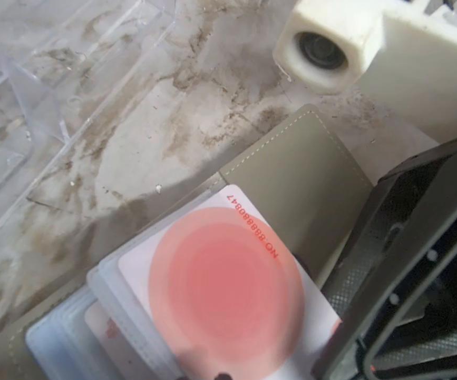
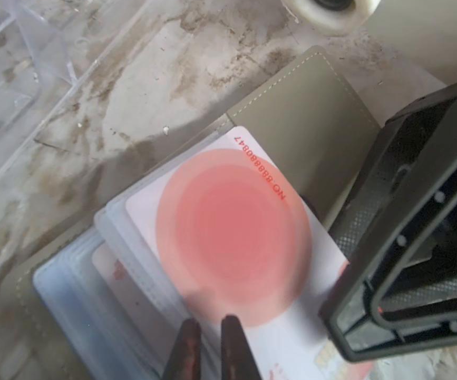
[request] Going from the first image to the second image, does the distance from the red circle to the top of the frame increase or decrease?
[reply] Decrease
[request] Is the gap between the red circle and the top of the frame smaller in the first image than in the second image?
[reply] No
